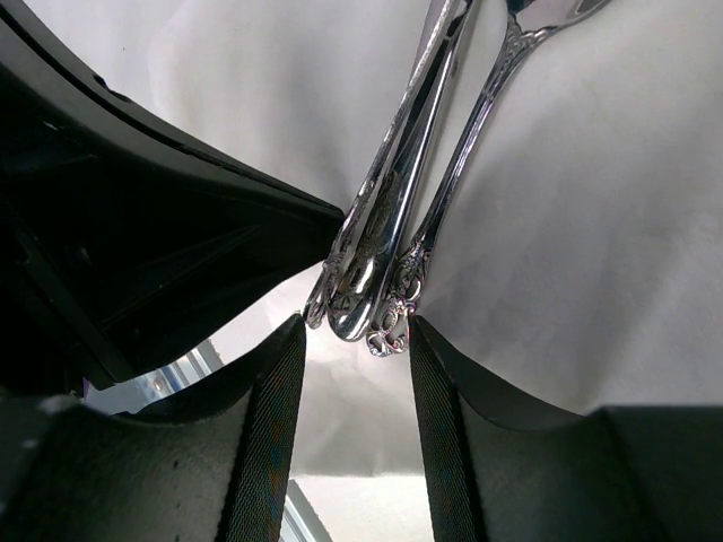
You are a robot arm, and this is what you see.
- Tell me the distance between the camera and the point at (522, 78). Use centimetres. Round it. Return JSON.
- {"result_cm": 10}
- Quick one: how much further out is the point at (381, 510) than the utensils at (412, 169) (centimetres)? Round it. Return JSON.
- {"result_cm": 7}
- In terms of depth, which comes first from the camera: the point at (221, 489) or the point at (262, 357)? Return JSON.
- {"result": "point at (221, 489)"}
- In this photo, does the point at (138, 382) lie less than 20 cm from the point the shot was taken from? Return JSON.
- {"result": false}
